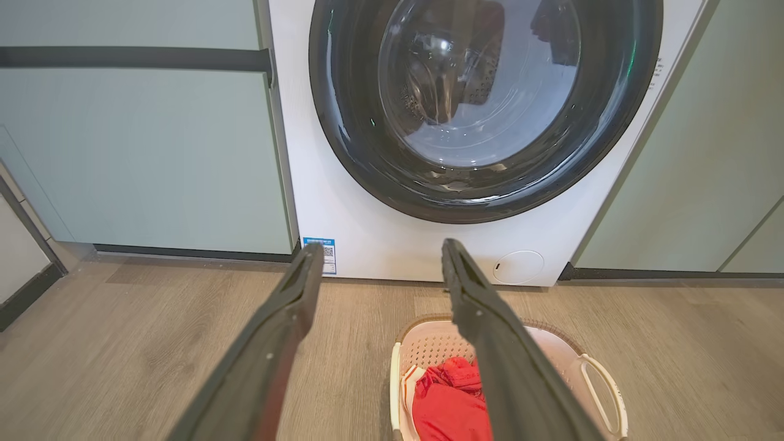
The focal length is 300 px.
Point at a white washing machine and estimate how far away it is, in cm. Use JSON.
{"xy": [469, 105], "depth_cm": 49.5}
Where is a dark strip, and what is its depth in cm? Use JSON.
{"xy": [126, 57], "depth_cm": 43.2}
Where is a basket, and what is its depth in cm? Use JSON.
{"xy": [429, 343], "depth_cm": 51.2}
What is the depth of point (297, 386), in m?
0.529
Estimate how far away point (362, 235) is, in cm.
62.6
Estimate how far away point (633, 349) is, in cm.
63.3
